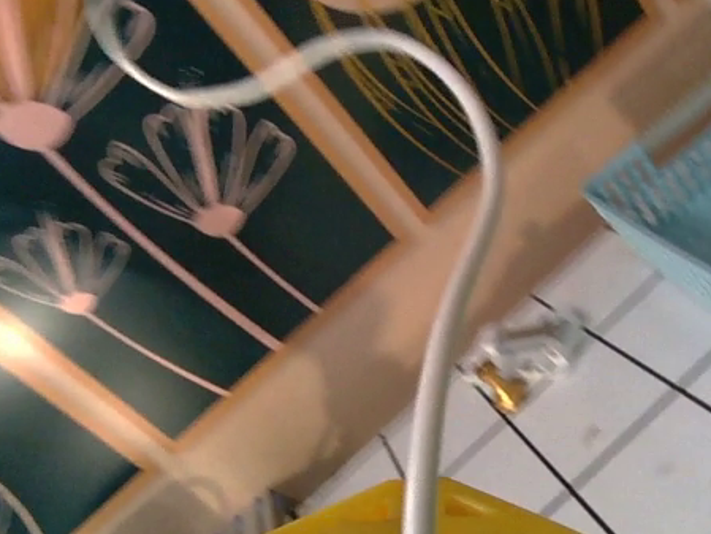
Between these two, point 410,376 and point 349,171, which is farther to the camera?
point 410,376

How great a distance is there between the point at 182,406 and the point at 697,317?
478mm

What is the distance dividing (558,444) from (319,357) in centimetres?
28.1

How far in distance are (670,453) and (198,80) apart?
0.476 metres

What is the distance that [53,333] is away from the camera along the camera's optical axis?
0.594 metres

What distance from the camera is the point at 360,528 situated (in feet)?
0.242

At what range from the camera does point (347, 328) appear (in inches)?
25.69

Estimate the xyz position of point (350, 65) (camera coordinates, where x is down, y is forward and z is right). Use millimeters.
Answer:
(-187, 587, -4)

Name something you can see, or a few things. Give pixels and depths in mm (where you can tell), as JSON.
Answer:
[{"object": "small metal-tipped connector", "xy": [524, 363], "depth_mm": 512}, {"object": "white cable", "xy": [463, 274]}]

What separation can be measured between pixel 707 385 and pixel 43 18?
1.882 ft

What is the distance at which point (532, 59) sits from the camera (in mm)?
621

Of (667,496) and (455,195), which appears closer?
(667,496)

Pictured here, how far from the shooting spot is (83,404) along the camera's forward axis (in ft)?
2.021

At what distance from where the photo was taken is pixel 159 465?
64.8cm

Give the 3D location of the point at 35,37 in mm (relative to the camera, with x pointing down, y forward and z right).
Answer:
(-186, 528, -259)

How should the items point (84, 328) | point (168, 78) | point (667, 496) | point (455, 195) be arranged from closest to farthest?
point (667, 496) < point (168, 78) < point (84, 328) < point (455, 195)

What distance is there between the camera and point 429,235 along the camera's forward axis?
646 mm

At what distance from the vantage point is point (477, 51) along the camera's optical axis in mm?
608
